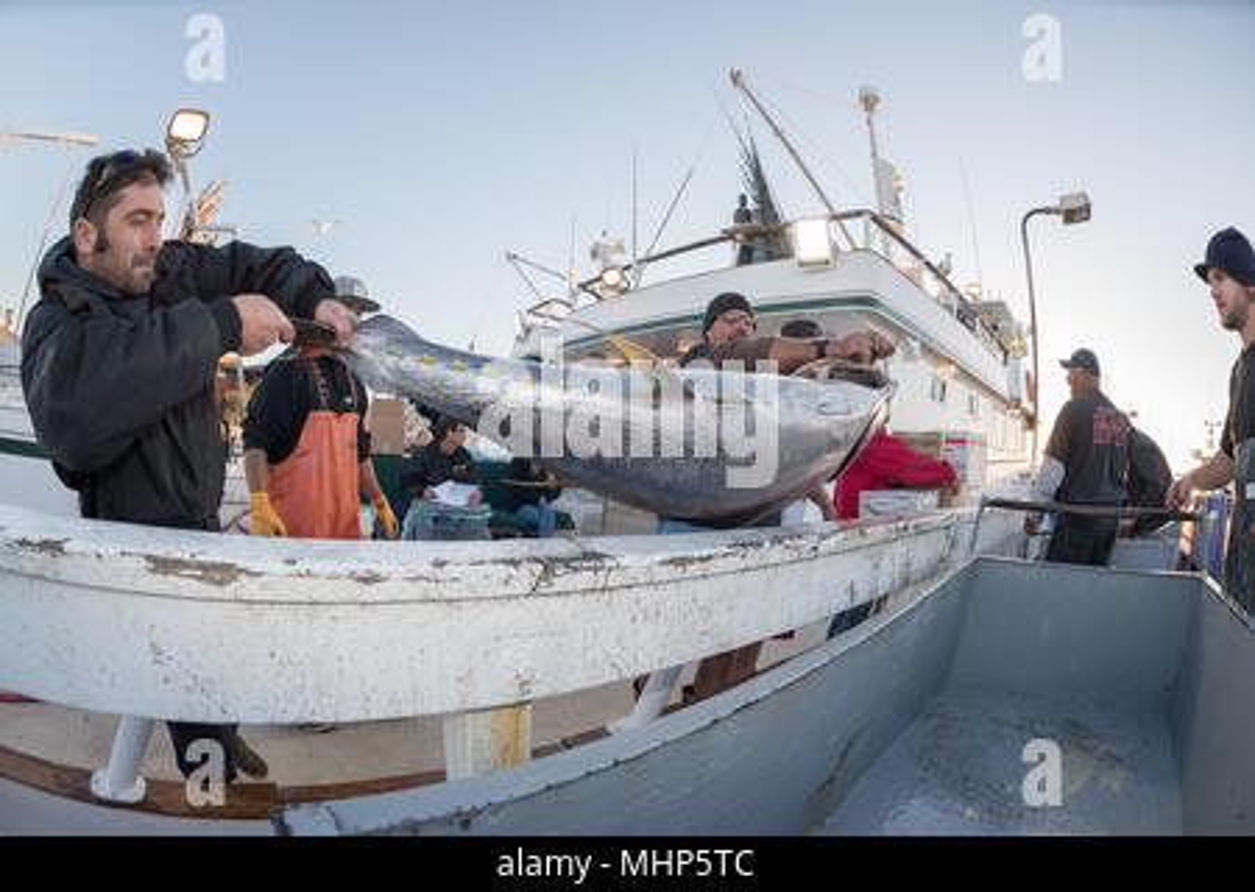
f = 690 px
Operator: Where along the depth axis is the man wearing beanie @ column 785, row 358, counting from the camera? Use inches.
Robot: 105.9 inches
